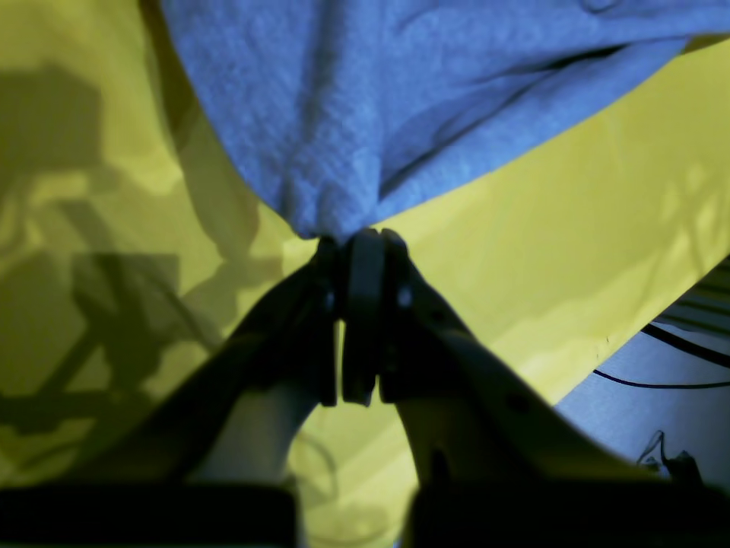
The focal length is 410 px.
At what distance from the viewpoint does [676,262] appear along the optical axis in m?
0.340

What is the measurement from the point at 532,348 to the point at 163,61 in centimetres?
28.2

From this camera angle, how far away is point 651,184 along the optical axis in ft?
1.035

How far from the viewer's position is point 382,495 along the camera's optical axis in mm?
259

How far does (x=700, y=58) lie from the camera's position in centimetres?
30.1

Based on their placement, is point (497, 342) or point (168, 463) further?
point (497, 342)

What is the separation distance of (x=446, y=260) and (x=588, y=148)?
0.128m

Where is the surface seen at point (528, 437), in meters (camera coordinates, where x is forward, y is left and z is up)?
(0.059, -0.023, -0.023)

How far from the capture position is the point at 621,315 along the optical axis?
1.077 feet

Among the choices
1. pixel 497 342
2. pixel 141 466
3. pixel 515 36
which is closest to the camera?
pixel 141 466

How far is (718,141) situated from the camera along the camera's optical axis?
0.331 metres

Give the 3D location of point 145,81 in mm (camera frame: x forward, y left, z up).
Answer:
(169, 91, 80)

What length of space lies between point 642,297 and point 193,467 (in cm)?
37.1

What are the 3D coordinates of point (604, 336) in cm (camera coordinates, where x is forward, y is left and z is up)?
(32.5, -18.6, -4.9)

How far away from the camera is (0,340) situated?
17.0 cm

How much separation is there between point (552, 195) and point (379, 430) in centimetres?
19.4

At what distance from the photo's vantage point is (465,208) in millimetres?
264

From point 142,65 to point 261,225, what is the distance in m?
0.081

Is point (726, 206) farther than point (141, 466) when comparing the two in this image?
Yes

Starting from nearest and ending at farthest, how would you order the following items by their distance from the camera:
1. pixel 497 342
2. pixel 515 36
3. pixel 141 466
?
pixel 141 466 → pixel 515 36 → pixel 497 342

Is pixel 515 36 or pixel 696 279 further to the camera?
pixel 696 279

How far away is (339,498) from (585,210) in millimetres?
256

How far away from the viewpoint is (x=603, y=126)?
0.286 m
